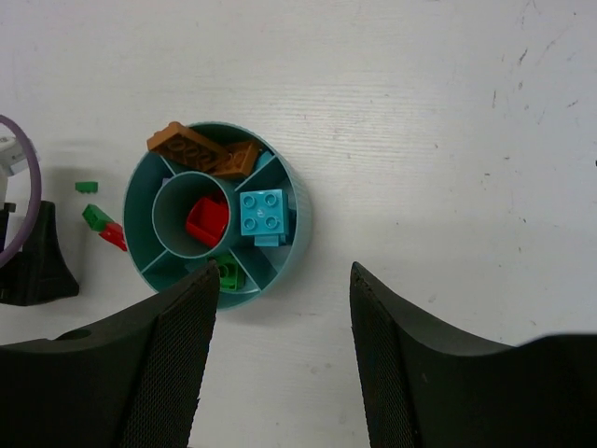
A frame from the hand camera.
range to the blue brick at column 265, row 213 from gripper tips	115 mm
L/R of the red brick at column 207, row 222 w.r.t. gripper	left
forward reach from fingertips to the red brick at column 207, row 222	111 mm
